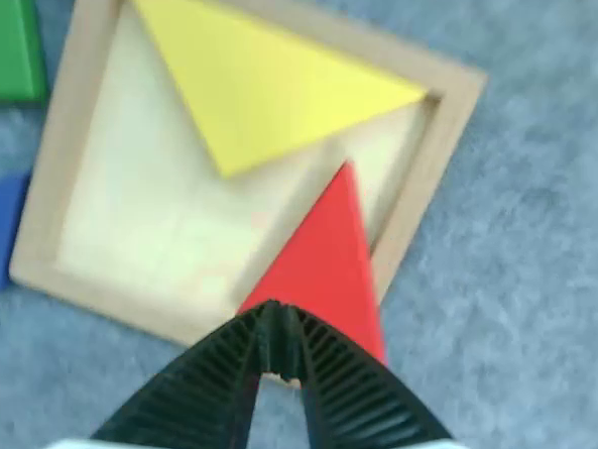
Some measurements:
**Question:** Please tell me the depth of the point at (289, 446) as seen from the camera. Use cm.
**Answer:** Looks like 17.5 cm.

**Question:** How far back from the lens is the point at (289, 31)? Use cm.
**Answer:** Roughly 13.4 cm from the viewpoint.

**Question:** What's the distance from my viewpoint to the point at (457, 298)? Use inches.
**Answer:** Roughly 6.1 in.

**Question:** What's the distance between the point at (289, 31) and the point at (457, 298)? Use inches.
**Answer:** They're about 4.0 in apart.

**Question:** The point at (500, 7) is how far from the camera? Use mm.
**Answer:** I'd say 136 mm.

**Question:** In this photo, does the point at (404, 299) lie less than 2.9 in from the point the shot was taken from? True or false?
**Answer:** false

